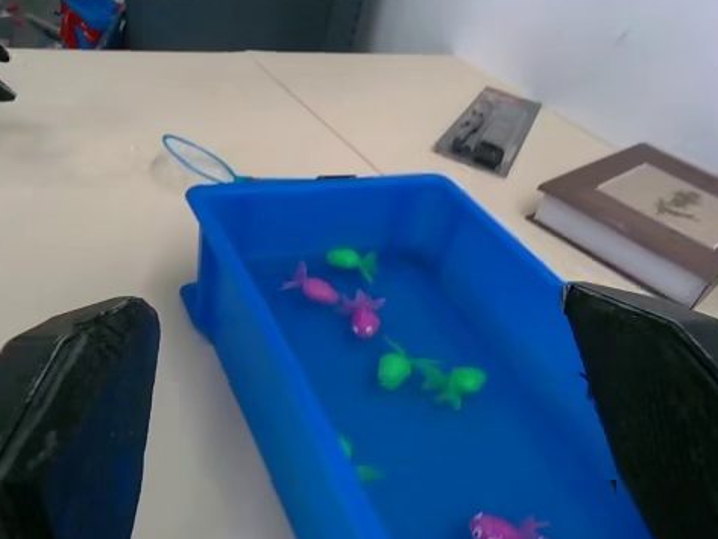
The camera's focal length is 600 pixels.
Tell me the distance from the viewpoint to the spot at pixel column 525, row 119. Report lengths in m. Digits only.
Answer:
0.772
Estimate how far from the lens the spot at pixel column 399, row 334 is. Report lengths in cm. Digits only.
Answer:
36.6
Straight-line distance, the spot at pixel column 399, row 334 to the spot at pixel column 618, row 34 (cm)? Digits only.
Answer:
60.1
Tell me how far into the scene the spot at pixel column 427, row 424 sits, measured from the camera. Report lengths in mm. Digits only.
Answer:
318
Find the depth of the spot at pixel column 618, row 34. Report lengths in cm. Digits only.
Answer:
76.1
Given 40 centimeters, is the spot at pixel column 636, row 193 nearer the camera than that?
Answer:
no
